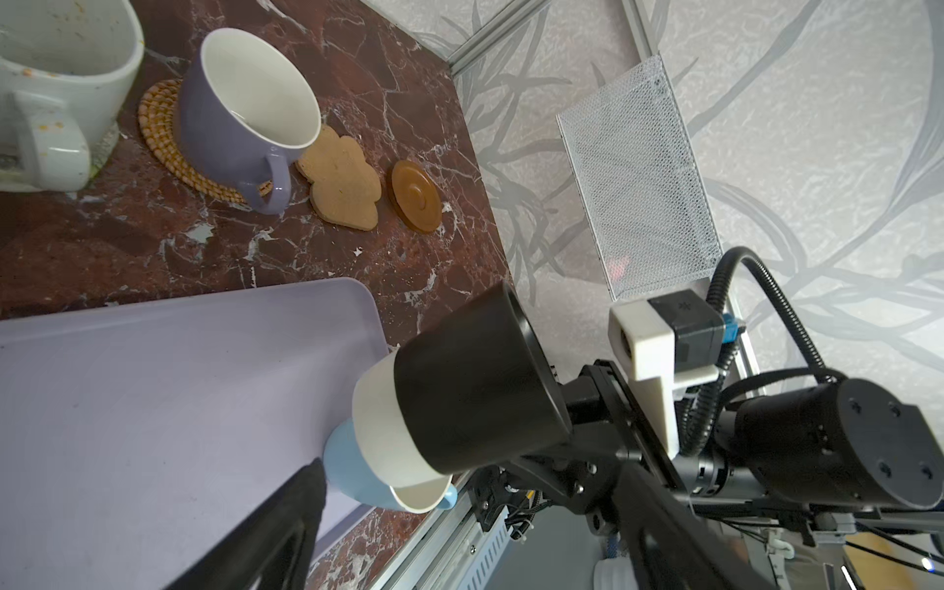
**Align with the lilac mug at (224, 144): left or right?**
left

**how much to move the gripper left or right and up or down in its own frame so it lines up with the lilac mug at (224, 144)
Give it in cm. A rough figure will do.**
18 centimeters to the left, 7 centimeters up

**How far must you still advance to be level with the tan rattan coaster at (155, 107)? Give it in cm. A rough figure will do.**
25 centimeters

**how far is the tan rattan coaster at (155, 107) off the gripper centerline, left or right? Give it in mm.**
254 millimeters to the left

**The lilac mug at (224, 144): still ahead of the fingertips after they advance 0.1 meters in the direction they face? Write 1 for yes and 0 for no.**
1

